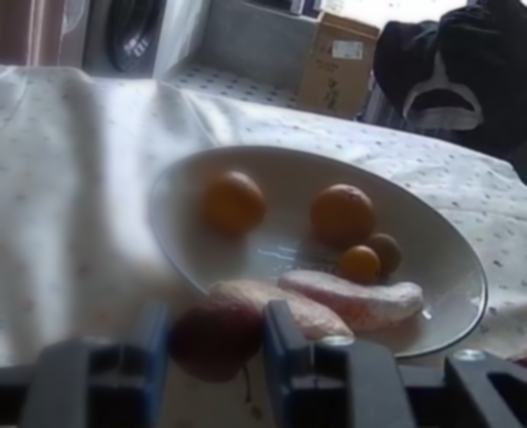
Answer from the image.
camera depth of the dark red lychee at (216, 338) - 13.1 cm
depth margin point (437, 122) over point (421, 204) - 90.6 cm
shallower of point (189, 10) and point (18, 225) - Point (18, 225)
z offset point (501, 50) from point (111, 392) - 115.3 cm
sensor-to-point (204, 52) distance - 299.8 cm
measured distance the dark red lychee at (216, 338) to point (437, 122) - 128.6 cm
